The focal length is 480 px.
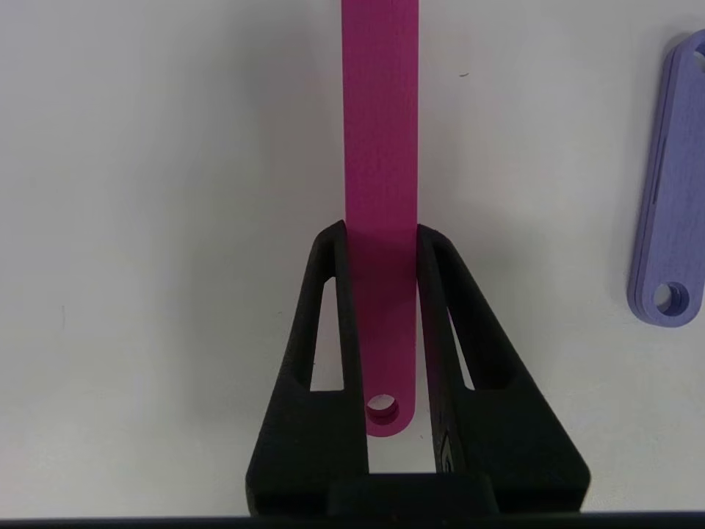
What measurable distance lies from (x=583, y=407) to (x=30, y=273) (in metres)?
0.173

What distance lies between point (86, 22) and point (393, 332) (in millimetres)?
133

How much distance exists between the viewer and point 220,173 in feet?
0.472

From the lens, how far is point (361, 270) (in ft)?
0.389

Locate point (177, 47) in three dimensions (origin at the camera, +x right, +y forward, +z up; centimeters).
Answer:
(-5.4, 14.4, 6.7)

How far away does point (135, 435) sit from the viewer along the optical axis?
14.2 centimetres

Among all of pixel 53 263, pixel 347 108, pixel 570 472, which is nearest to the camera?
pixel 570 472

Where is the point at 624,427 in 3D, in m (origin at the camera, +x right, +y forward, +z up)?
(0.082, 0.144, -0.050)

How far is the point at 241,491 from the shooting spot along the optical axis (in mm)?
142

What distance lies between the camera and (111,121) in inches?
5.67

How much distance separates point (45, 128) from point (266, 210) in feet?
0.240

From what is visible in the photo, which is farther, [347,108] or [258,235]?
[258,235]

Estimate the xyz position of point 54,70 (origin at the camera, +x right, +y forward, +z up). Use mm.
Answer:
(-92, 144, 60)

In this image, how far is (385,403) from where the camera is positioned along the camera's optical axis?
0.134m

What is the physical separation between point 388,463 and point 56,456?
0.330 feet

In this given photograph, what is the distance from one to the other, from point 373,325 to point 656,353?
0.091 meters

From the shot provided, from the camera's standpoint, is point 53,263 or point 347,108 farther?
point 53,263

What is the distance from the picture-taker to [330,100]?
145 millimetres

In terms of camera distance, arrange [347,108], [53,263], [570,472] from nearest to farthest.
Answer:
[570,472], [347,108], [53,263]

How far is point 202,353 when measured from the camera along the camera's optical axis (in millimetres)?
143

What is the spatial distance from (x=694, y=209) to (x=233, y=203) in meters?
0.136

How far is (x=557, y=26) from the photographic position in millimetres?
146

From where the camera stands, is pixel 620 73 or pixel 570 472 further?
pixel 620 73
